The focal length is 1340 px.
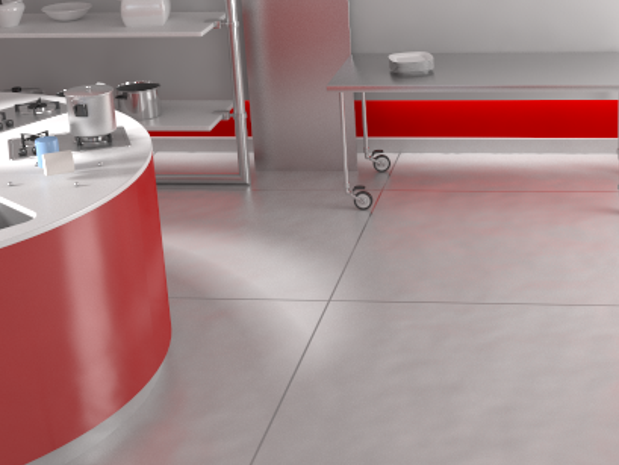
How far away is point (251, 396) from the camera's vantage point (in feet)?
16.9

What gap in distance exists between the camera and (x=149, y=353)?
511 cm

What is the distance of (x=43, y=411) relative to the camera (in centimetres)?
461

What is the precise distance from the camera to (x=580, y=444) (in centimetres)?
462

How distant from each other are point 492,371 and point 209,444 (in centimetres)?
114

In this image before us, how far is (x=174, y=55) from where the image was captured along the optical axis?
773cm

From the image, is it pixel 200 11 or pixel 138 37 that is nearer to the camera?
pixel 138 37

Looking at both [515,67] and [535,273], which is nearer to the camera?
[535,273]

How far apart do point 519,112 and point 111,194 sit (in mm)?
3585

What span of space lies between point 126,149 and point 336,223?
6.09 feet

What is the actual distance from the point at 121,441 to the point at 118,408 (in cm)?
12

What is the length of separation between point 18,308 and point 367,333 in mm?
1650

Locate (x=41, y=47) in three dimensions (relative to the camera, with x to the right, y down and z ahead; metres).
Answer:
(-1.53, -1.07, 7.88)

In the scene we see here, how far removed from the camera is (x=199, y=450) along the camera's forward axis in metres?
4.80

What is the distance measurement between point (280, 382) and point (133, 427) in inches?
23.5

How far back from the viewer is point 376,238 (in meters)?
6.64

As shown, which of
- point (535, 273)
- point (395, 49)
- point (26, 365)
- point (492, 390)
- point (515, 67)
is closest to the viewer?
point (26, 365)

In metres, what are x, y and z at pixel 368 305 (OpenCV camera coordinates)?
(0.26, 0.32, 5.88)

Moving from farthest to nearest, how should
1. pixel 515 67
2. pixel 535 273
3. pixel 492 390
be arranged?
1. pixel 515 67
2. pixel 535 273
3. pixel 492 390

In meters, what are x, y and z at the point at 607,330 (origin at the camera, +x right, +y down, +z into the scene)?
(1.23, 0.41, 5.46)

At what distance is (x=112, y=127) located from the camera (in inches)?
210

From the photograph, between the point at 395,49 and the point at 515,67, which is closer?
the point at 515,67

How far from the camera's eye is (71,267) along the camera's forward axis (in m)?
4.60
